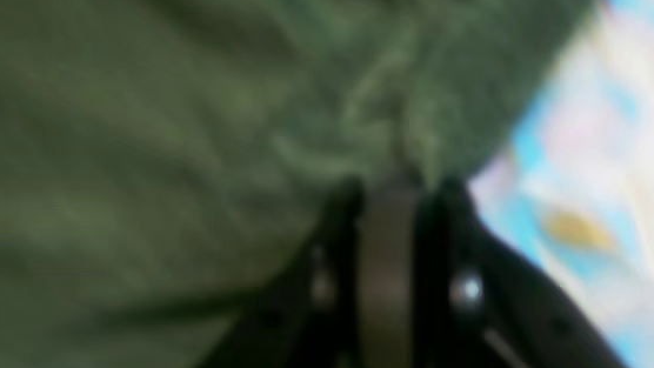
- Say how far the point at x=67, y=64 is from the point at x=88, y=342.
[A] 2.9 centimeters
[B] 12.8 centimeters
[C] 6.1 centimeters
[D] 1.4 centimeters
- C
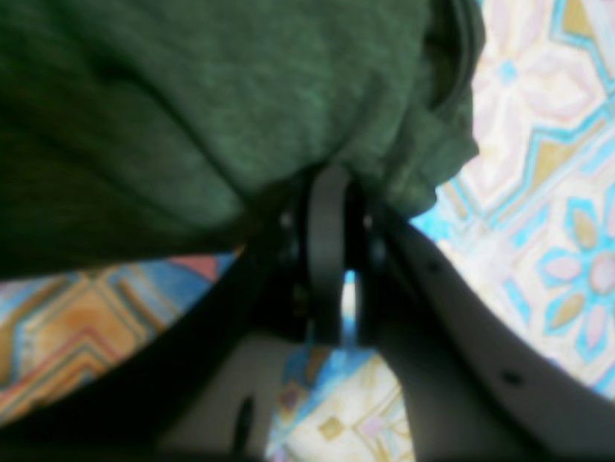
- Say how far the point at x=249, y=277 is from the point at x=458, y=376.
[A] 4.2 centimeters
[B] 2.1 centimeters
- A
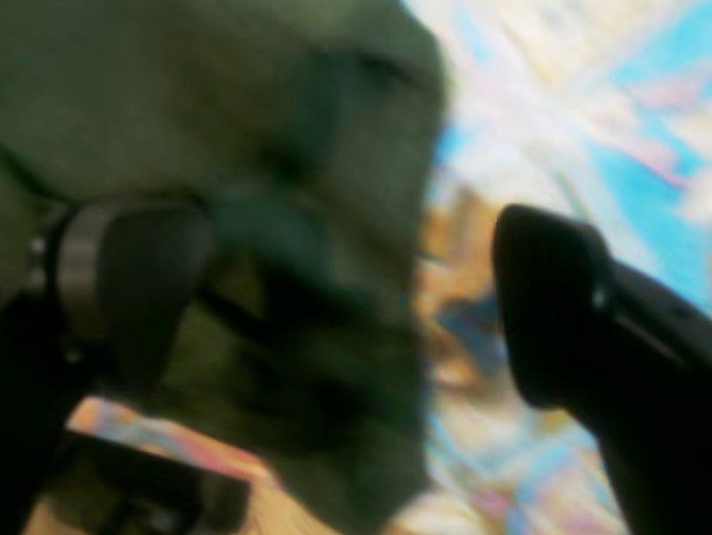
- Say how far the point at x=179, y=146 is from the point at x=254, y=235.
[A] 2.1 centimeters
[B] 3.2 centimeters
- B
